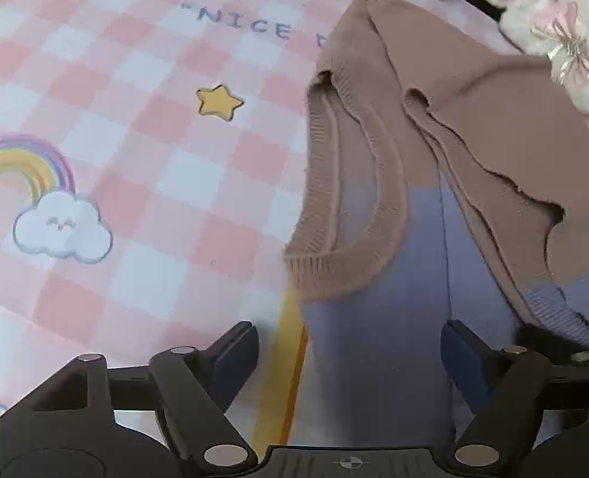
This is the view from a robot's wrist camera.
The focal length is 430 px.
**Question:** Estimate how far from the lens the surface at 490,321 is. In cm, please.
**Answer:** Around 19.3 cm.

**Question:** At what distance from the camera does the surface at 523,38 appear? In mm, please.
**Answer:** It's roughly 373 mm from the lens.

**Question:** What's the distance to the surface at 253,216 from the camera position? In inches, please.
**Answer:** The surface at 253,216 sits about 7.5 in away.

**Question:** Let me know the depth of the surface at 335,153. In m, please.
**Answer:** I'd say 0.216 m.

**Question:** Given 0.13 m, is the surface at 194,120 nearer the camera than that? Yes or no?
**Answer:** No.

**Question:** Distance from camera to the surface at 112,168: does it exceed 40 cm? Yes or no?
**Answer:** No.

